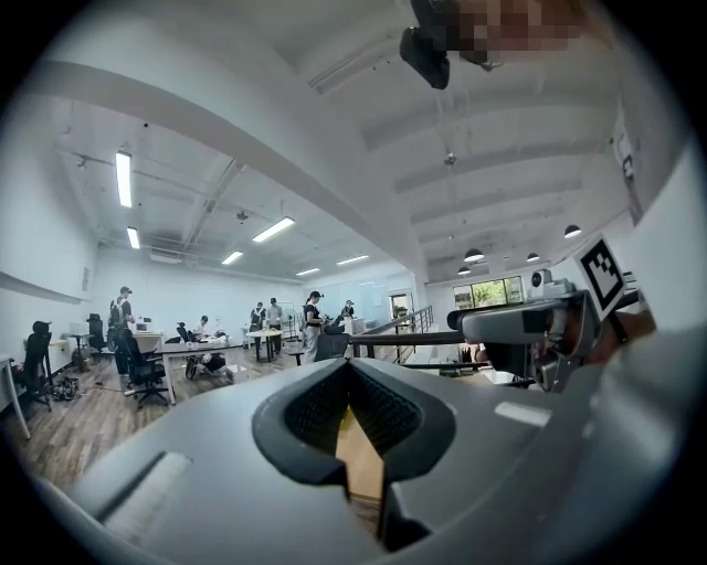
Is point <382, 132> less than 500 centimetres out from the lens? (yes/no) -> yes
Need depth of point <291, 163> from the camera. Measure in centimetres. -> 95.3
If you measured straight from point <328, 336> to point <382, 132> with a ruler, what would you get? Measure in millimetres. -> 3335
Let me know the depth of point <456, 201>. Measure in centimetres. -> 394.2
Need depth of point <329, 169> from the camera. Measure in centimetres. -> 133.2
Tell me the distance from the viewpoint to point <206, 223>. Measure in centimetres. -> 336.7
